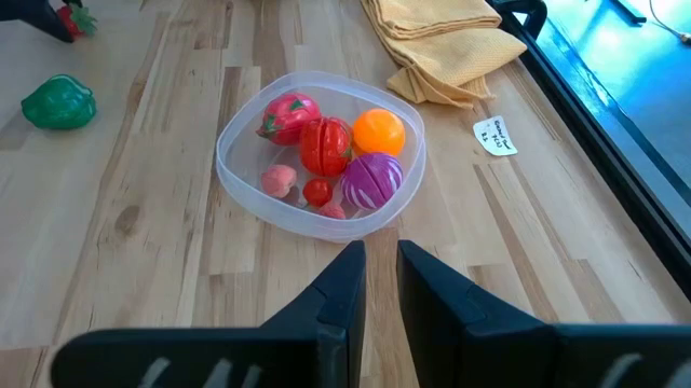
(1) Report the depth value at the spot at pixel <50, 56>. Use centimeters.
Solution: 43.0 centimeters
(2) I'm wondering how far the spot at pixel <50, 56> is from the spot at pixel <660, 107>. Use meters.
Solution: 3.022 meters
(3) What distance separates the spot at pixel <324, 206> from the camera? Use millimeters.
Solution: 316 millimeters
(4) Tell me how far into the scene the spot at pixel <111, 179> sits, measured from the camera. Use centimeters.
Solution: 32.8 centimeters
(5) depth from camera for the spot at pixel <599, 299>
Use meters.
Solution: 0.296 meters
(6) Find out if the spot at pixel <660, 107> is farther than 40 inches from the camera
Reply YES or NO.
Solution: YES
